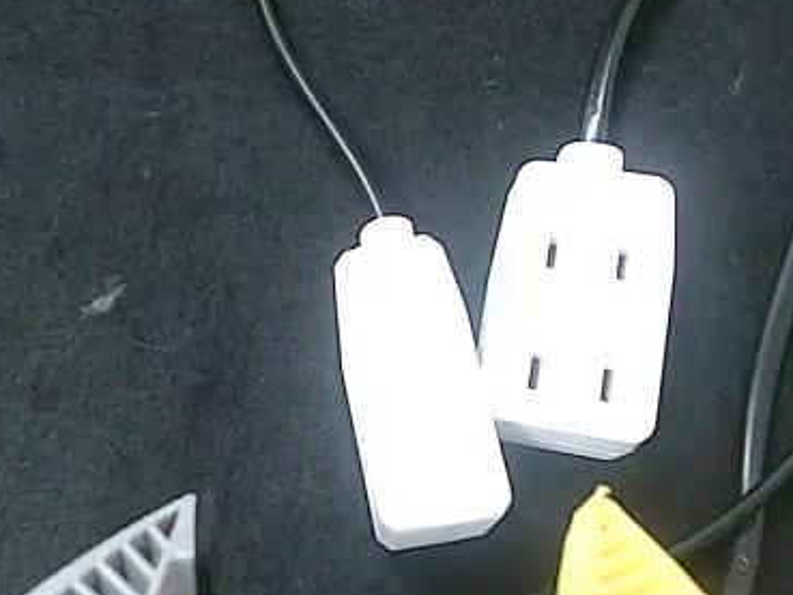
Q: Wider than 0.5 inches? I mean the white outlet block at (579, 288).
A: yep
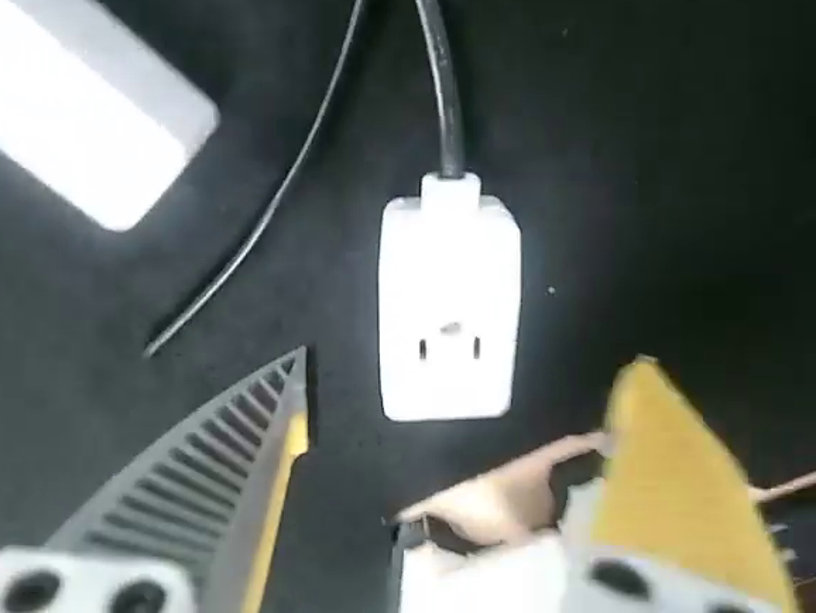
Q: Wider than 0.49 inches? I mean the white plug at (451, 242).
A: yep
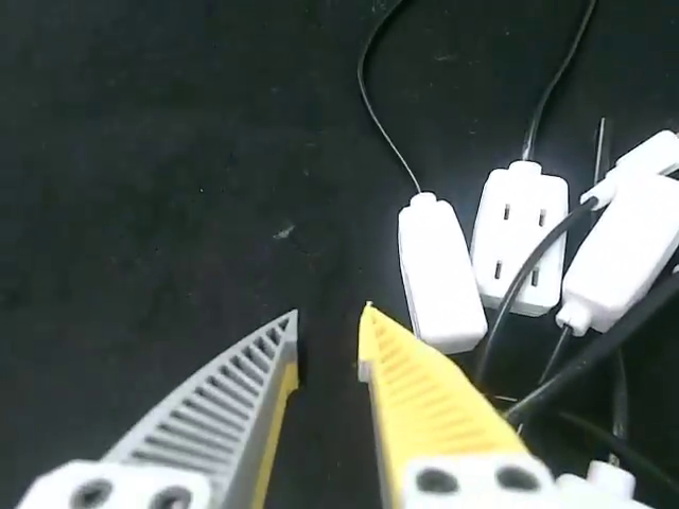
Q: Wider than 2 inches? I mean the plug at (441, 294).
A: nope
